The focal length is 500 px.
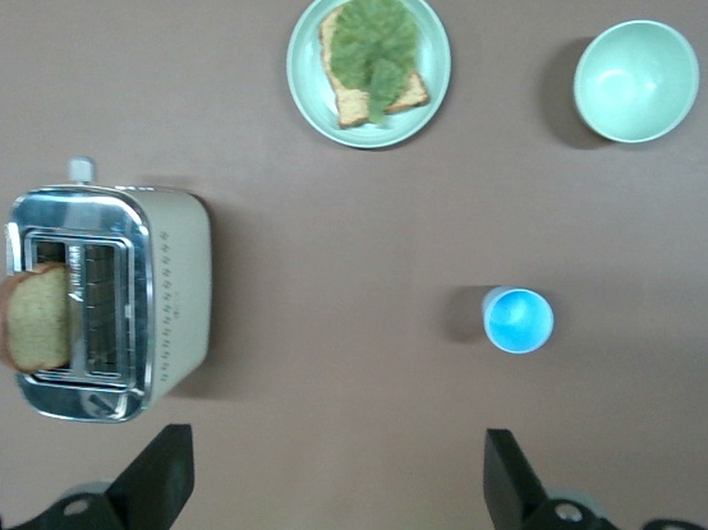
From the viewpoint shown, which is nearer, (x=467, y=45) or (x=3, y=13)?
(x=467, y=45)

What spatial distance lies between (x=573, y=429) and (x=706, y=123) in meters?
0.434

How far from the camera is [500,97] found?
62.2cm

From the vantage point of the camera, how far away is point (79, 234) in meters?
0.509

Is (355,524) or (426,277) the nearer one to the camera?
(426,277)

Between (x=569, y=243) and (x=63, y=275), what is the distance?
1.956 feet

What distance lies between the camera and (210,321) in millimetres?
682

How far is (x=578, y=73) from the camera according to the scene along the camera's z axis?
1.871 feet

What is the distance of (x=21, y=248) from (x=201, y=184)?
8.86 inches

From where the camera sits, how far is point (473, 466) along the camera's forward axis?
68.9 cm

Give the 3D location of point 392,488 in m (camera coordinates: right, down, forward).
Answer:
(0.056, 0.321, 0.705)

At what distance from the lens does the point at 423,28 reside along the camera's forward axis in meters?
0.608

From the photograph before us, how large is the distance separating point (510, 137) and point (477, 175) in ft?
0.208

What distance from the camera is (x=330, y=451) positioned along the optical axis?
706mm

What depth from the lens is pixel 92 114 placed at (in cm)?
67.4

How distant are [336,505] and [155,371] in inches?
13.83

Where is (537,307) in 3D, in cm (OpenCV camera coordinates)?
(22.2, 5.1, 59.1)

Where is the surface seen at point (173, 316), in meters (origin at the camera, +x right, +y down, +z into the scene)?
(-0.203, 0.058, 0.562)

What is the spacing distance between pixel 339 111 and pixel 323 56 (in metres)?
0.071

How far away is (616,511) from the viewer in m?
0.678

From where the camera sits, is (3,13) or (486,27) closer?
(486,27)
